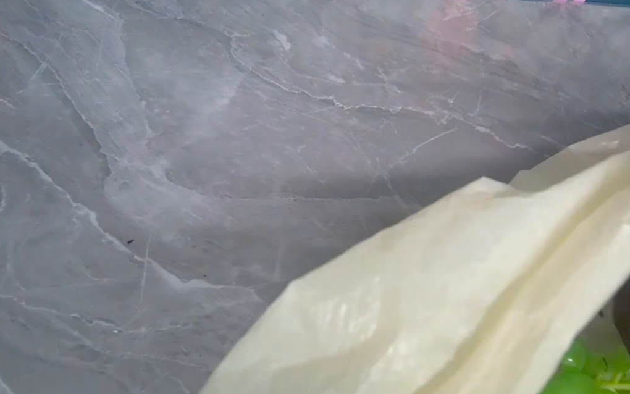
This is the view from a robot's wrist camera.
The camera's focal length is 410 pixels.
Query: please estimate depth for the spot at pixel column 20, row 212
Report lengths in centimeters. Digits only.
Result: 26.2
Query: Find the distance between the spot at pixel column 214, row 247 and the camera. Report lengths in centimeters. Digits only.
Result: 24.5
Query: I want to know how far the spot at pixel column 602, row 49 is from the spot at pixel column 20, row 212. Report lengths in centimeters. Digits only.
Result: 45.4
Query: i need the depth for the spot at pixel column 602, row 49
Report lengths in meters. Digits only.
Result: 0.353
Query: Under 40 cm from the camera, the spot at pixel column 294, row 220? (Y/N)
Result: Y.
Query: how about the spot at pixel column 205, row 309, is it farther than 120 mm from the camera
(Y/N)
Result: Y.
